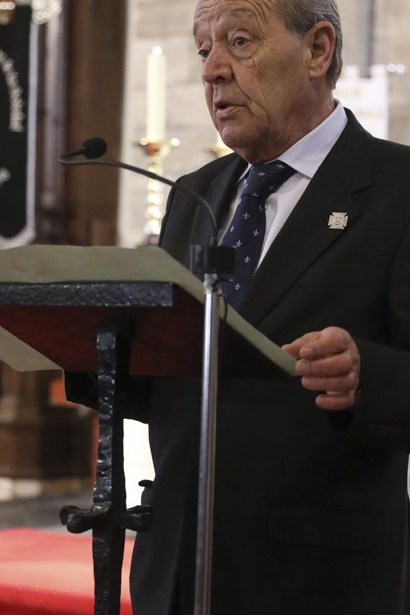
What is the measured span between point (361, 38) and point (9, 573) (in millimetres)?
3116

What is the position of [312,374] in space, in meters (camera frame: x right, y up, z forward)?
(0.11, -0.07, 1.62)

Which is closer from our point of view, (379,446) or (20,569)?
(379,446)

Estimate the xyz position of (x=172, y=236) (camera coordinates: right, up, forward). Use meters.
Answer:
(-0.04, 0.09, 2.07)

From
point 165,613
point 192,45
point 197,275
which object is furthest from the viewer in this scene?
point 192,45

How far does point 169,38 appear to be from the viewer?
6.92m

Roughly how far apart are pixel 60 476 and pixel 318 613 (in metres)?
7.38

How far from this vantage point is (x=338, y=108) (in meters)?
1.98

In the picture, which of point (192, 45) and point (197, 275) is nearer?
point (197, 275)

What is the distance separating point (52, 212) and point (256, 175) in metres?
7.24

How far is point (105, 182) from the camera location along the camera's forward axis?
370 inches

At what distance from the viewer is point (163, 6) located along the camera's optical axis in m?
6.90

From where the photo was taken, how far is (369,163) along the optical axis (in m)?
1.90

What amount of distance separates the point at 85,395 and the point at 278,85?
0.45m

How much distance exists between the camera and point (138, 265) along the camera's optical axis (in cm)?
151

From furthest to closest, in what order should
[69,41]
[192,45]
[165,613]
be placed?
[69,41], [192,45], [165,613]

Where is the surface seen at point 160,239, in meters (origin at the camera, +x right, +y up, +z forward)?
(-0.06, 0.09, 2.04)

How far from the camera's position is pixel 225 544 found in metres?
1.86

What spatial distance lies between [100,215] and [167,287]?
310 inches

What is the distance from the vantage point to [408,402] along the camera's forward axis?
1.71m

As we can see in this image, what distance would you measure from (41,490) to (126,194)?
2.57 m

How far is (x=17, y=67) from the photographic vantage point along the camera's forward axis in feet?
23.7

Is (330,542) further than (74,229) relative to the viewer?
No
